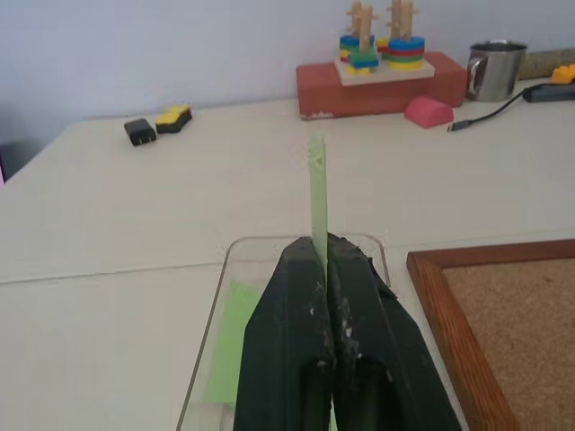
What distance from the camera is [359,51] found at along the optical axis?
512 millimetres

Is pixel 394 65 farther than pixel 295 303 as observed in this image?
Yes

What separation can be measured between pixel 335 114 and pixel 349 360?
54.4 cm

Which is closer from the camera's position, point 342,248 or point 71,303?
point 342,248

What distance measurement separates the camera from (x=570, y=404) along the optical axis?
176 millimetres

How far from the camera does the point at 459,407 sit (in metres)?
0.18

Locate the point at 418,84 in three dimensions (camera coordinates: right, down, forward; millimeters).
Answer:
(197, -204, 528)

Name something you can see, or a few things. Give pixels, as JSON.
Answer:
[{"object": "green note", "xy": [317, 194]}]

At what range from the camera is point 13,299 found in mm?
298

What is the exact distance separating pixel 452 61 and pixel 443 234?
38.1 centimetres

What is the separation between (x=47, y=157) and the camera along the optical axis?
1.832ft

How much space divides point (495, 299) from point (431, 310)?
4.6 cm

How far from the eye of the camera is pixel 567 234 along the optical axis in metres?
0.29

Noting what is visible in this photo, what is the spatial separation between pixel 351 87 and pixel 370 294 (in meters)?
0.52

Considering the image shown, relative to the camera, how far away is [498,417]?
172mm

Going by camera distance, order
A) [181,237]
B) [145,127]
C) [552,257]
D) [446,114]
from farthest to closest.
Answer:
1. [145,127]
2. [446,114]
3. [181,237]
4. [552,257]

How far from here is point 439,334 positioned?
21.5cm

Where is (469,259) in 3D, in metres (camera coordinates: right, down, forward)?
(0.136, 0.030, 0.262)
